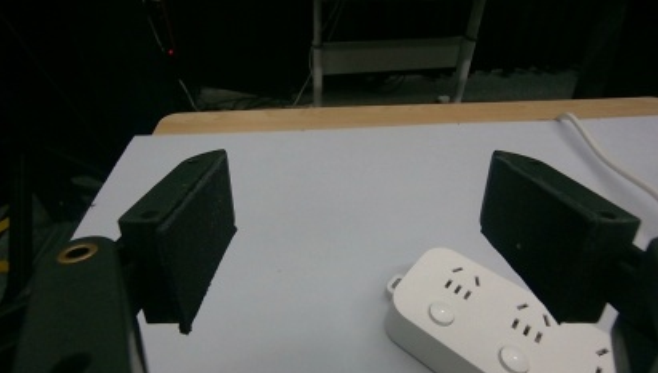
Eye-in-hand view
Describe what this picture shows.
Two dark gripper fingers are held over a white-covered table with a white power strip on it, in front of a dark background.
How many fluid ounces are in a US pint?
16 fluid ounces
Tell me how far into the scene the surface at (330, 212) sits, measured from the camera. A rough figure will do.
Roughly 32cm
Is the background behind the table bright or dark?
The background behind the table is mostly dark.
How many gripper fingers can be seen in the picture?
There are two gripper fingers, one on each side.
